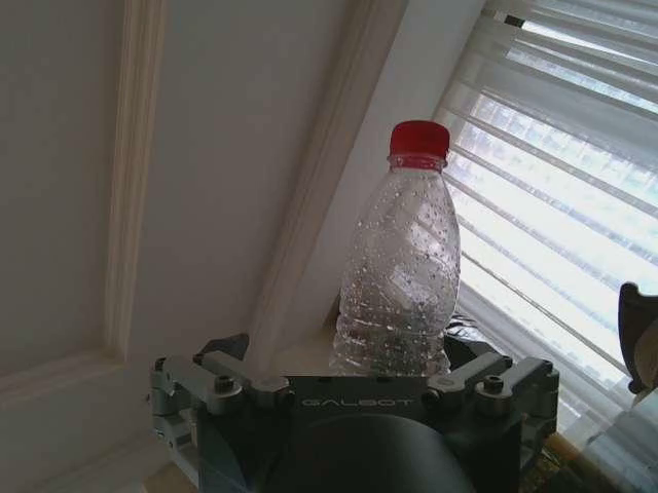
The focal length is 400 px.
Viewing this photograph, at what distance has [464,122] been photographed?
2.564 metres

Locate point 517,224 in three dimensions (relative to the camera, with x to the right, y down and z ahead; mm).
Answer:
(1170, -149, 2432)

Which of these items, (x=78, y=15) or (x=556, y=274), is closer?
(x=78, y=15)

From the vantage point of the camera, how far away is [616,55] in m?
1.999

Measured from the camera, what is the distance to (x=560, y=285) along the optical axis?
231.3cm

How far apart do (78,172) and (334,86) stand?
4.110 feet

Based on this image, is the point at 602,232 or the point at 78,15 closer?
the point at 78,15

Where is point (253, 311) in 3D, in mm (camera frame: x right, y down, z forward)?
(-512, 451, 2892)

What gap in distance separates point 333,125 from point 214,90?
0.721 m

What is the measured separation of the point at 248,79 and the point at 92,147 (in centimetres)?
68.6

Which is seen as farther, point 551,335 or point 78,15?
point 551,335

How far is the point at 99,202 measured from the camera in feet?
5.651

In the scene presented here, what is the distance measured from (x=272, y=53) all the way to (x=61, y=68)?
2.624 feet

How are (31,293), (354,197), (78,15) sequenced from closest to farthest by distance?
1. (78,15)
2. (31,293)
3. (354,197)

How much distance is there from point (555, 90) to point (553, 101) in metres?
0.054

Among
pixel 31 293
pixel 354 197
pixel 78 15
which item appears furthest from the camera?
pixel 354 197

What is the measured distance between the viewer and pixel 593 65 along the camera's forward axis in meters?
2.064

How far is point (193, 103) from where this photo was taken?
159.8cm

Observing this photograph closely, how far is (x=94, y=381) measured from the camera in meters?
2.179

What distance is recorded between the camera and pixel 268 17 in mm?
1607

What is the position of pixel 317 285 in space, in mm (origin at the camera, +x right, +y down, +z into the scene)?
(-52, 249, 2781)

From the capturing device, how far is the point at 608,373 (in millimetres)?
2215

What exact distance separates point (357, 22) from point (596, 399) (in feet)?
7.967
